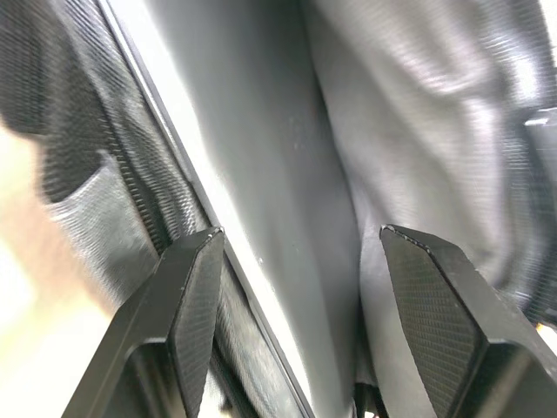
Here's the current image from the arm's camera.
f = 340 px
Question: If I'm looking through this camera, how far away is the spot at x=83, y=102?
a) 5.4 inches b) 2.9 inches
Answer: b)

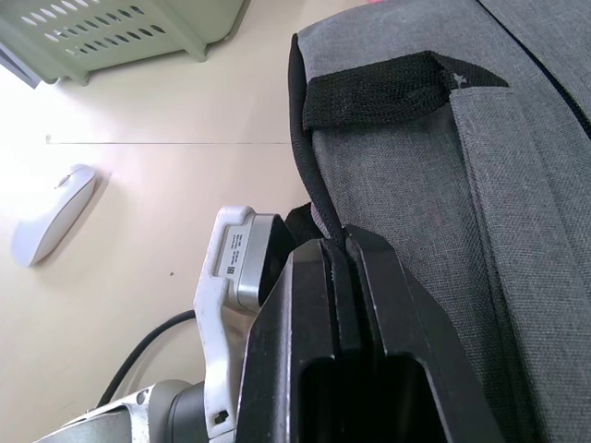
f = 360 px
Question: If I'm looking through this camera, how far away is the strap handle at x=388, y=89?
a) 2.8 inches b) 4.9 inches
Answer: b)

